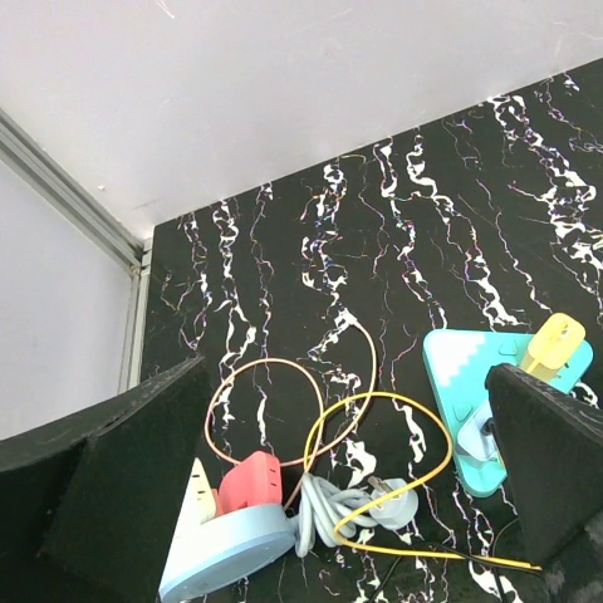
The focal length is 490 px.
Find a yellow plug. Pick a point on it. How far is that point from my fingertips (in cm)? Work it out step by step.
Where the fingertips would meet: at (348, 369), depth ≈ 14.9 cm
Yellow plug: at (560, 336), depth ≈ 34.9 cm
Forward = object depth - fingertip depth = 34.9 - 14.9 = 20.0 cm
Right of the fingertips ≈ 14.9 cm
Down from the fingertips ≈ 0.2 cm
Total distance = √(forward² + right² + down²) = √(20.0² + 14.9² + 0.2²) = 24.9 cm
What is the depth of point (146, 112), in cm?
56.7
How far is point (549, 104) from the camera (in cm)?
59.8
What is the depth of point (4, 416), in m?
0.45
